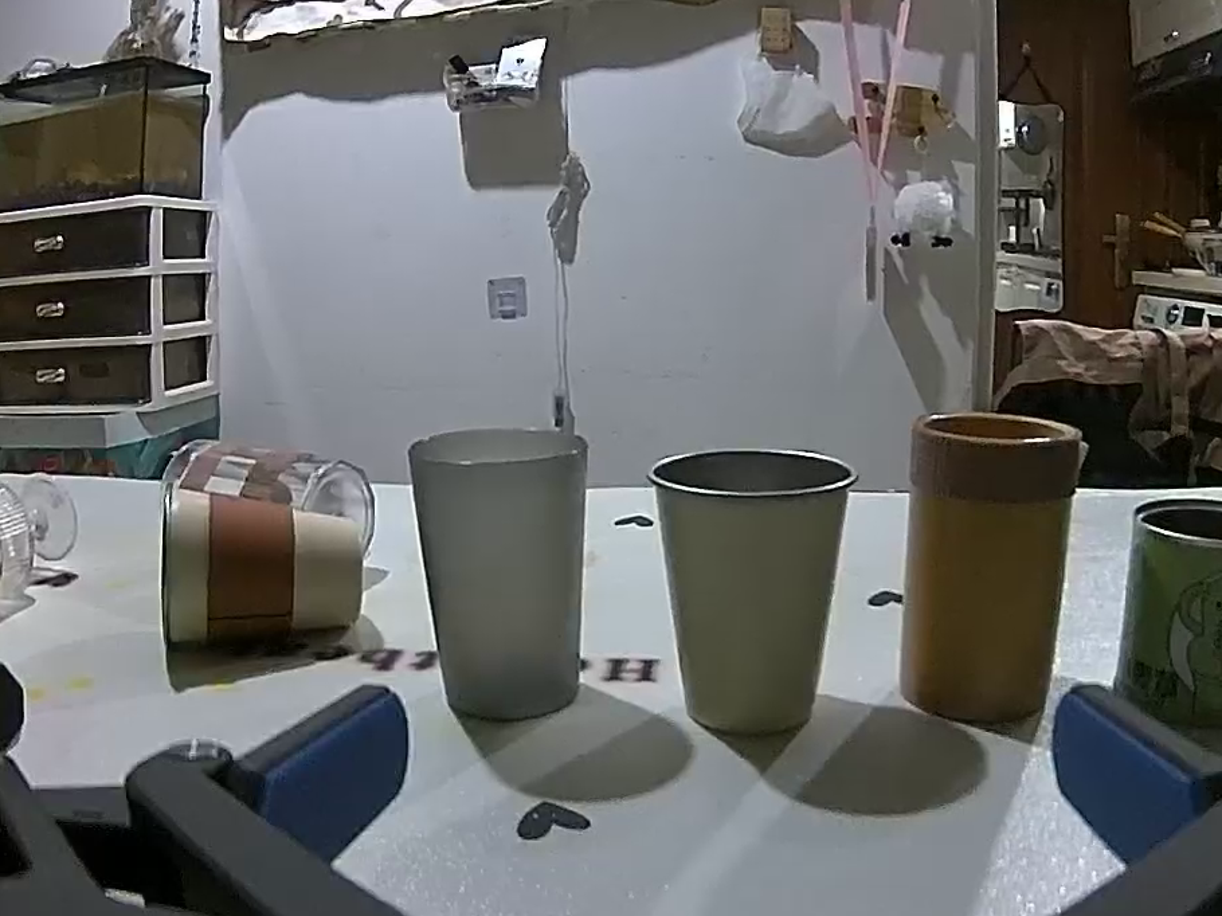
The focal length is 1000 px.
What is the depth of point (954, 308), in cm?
134.8
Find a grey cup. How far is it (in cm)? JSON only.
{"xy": [497, 498], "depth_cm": 37.5}
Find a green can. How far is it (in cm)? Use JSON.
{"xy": [1205, 566], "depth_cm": 36.9}
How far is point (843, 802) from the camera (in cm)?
33.6
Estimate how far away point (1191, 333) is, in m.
1.339
